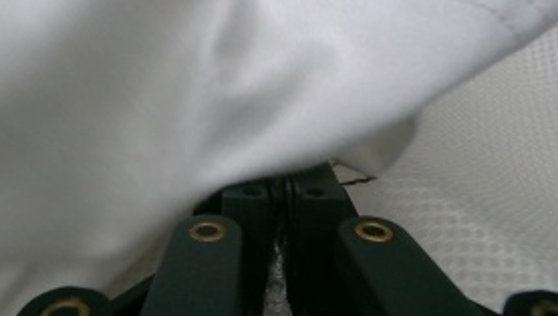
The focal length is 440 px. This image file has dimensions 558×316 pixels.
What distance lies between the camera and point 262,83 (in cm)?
10.0

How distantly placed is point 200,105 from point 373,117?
0.130 ft

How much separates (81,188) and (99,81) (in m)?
0.031

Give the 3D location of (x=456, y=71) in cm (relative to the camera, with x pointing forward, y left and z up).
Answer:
(9.1, -3.5, 1.7)

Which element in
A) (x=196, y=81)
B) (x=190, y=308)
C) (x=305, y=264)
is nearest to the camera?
(x=190, y=308)

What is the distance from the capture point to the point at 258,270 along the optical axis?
84mm

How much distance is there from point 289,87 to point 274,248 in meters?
0.035

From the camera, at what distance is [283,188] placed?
92 millimetres

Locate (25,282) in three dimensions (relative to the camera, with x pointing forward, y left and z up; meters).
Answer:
(0.129, 0.079, -0.039)

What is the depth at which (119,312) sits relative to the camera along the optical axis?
61mm

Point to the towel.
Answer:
(548,178)

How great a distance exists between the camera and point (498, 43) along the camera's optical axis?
9.0 cm

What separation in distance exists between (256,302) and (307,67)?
0.169 ft

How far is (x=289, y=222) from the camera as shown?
86 mm

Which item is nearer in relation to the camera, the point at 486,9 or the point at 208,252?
the point at 208,252

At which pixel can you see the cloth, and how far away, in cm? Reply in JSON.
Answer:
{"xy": [105, 57], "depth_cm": 11.2}

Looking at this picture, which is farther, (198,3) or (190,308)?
(198,3)

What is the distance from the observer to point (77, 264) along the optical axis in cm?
12.9

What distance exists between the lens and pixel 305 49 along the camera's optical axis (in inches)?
4.03
